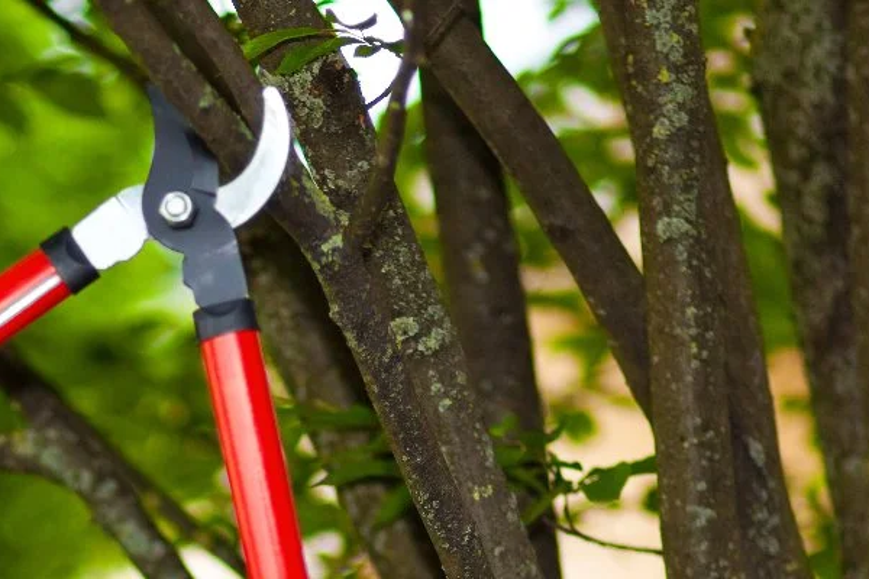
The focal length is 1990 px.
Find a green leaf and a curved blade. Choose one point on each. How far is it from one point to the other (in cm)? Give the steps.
Green leaf: at (278, 39), depth ≈ 99.1 cm
Curved blade: at (259, 165), depth ≈ 94.8 cm
Difference in the image plane ≈ 6.6 cm
Depth difference = 99.1 - 94.8 = 4.3 cm
Distance = sqrt(difference in the image plane^2 + depth difference^2) = sqrt(6.6^2 + 4.3^2) = 7.9 cm
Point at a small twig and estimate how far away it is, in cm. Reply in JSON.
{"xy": [591, 539], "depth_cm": 125.8}
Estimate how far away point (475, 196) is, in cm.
153.0
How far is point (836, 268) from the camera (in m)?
1.437
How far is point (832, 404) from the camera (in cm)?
143.9
